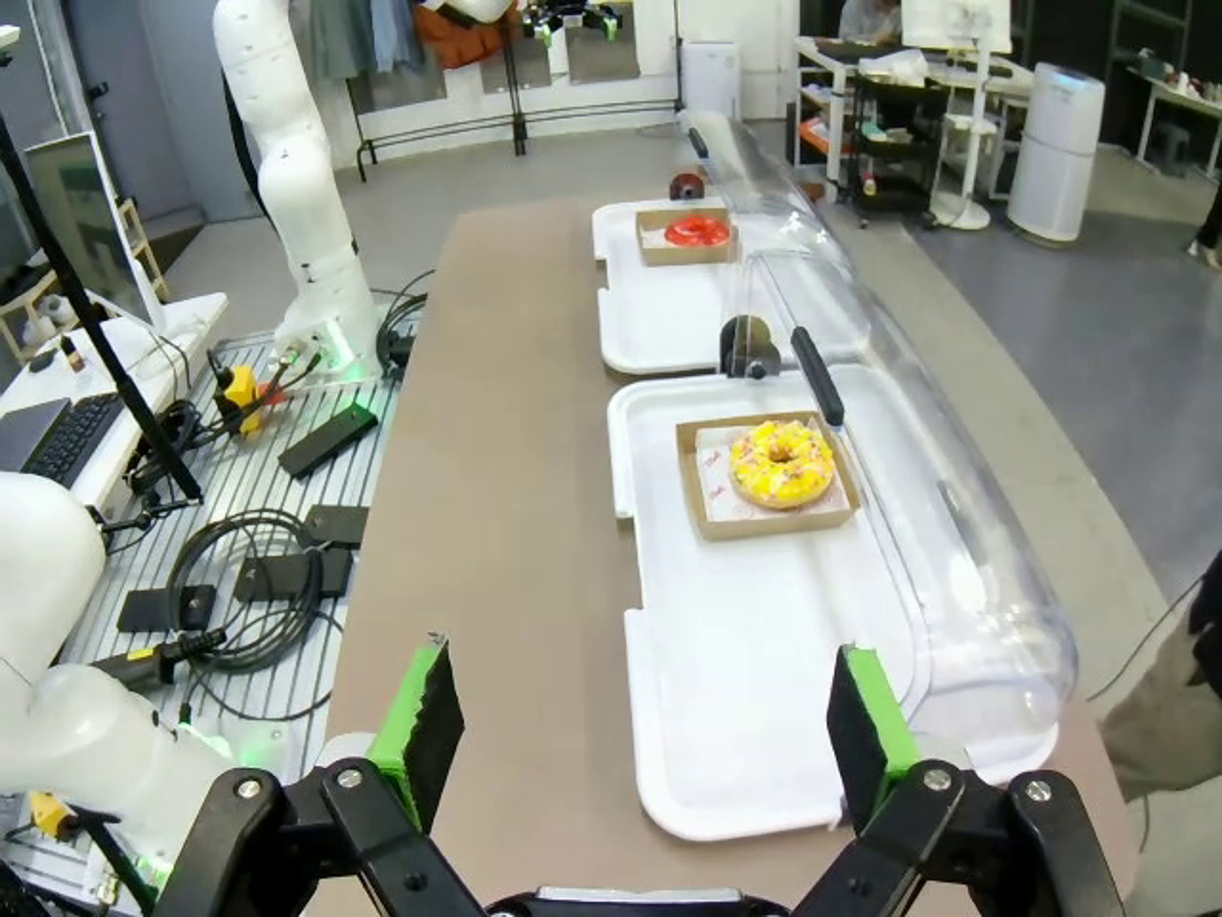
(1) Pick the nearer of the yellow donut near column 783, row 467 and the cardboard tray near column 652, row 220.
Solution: Closer: the yellow donut
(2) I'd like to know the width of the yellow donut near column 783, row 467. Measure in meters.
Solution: Somewhere near 0.091 meters.
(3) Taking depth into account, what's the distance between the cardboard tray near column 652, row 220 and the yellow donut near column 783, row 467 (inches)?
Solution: I get 22.3 inches.
